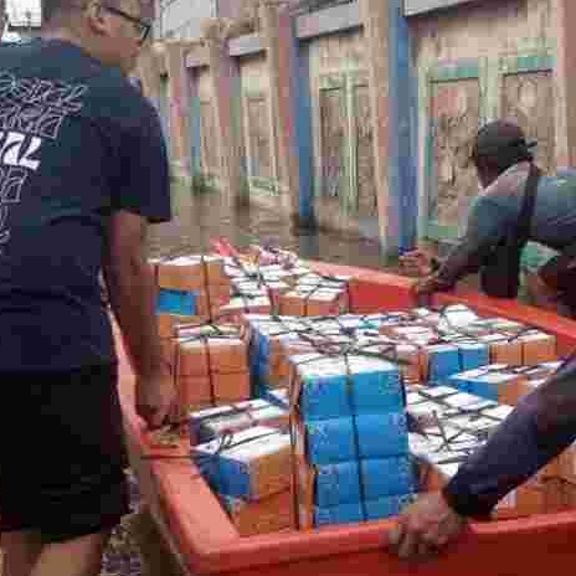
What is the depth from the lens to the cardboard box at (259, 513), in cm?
256.2
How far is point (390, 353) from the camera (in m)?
3.46
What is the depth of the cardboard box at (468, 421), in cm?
286.1
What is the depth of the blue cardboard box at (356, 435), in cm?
245.5
